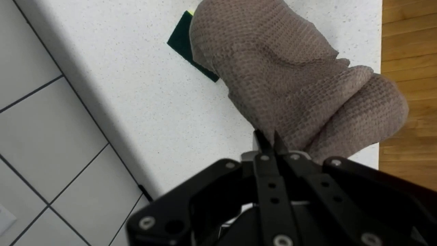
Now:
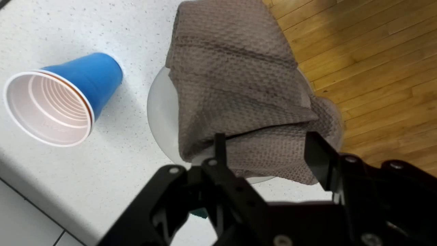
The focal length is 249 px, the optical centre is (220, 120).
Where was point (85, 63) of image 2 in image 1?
out of view
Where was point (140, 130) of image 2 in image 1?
out of view
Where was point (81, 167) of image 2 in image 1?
out of view
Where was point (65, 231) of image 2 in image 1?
[63, 77]
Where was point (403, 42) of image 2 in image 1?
out of view
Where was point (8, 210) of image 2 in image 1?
[8, 25]
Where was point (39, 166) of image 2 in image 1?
out of view
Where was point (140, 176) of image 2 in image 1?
[156, 12]
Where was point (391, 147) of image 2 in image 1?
[408, 126]
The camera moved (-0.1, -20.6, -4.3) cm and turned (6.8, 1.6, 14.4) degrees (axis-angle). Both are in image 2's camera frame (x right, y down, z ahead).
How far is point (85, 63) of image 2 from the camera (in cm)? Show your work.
Same point in image 1: out of view, so can't triangulate
Depth by eye ≈ 31.1 cm
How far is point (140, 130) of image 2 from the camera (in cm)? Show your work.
Same point in image 1: out of view, so can't triangulate
Depth by eye ≈ 42.5 cm
